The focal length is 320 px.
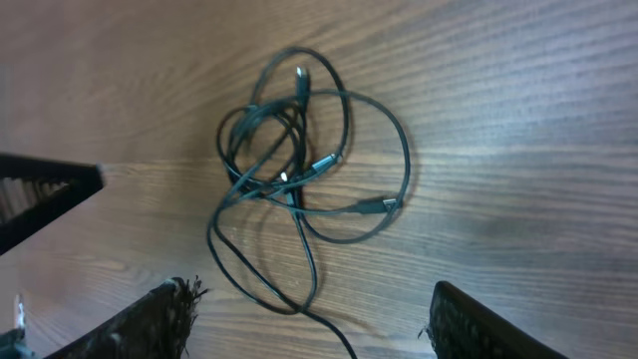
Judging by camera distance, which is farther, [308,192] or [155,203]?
[155,203]

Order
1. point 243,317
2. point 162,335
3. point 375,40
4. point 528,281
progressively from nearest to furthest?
point 162,335
point 528,281
point 375,40
point 243,317

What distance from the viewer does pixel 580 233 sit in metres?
0.214

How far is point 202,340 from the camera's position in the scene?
0.425 metres

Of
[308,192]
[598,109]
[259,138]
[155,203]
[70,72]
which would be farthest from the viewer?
[70,72]

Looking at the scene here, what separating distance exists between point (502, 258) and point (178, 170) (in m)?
0.378

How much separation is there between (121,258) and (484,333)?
0.577m

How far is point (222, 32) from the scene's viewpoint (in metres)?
0.371

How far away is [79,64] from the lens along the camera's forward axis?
1.796 ft

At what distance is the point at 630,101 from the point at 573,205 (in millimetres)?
71

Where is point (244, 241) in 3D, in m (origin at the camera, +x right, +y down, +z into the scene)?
(-0.082, 0.074, 0.373)

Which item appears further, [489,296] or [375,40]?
[375,40]

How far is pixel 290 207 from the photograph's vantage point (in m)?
0.329

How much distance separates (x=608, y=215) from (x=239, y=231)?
1.076 ft

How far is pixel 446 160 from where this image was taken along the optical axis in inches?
10.04

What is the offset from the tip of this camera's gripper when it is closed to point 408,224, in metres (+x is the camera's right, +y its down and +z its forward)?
(0.078, 0.005, 0.180)

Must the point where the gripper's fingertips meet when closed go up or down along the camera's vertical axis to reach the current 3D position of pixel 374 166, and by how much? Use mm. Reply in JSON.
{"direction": "up", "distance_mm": 45}

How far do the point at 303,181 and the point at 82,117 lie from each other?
472mm

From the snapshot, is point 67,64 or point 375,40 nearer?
point 375,40

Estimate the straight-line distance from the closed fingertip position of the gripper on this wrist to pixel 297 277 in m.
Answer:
0.254

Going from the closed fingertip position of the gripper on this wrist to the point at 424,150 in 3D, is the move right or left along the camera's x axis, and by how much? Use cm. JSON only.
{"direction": "right", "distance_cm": 8.8}

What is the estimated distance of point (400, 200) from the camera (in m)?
0.274

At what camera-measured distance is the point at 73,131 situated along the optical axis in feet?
1.890

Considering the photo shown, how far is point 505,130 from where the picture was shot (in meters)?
0.233

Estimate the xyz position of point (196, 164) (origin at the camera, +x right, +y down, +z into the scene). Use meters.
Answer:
(-0.150, -0.018, 0.408)

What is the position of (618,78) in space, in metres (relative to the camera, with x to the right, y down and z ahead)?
(0.188, -0.062, 0.200)

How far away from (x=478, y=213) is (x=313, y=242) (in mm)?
154
